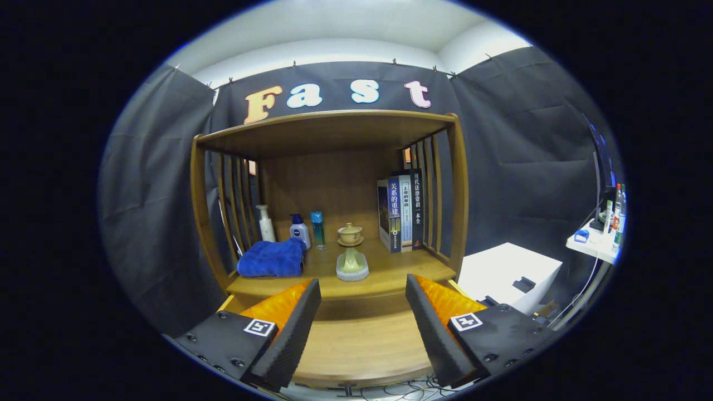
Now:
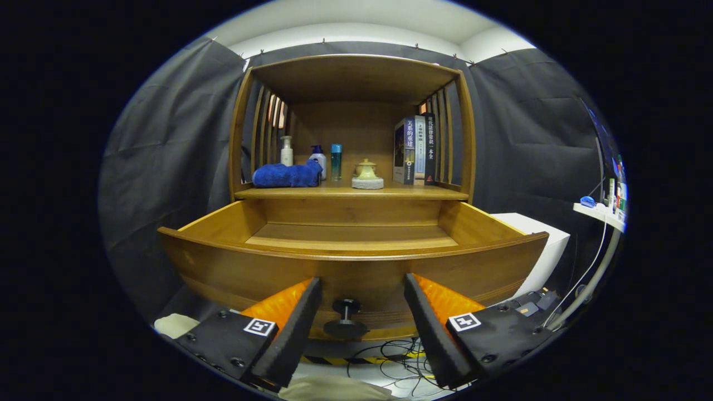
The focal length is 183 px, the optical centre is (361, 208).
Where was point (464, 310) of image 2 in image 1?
on the gripper
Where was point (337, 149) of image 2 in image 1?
[318, 219]
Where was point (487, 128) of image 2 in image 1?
[474, 151]
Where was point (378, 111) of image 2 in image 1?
[357, 162]
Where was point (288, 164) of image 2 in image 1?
[270, 239]
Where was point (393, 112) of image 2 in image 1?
[374, 162]
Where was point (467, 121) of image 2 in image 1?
[461, 196]
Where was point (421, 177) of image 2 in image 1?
[408, 244]
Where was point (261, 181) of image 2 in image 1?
[246, 273]
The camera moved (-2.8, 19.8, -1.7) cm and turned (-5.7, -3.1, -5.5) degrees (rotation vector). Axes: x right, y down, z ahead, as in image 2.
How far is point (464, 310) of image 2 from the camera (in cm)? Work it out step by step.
Match in image 1: it moves with the camera, so can't triangulate
Depth ≈ 7.7 cm
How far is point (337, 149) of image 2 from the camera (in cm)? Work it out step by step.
Match in image 1: (318, 219)
Lens distortion: too large to triangulate
Depth ≈ 60.2 cm
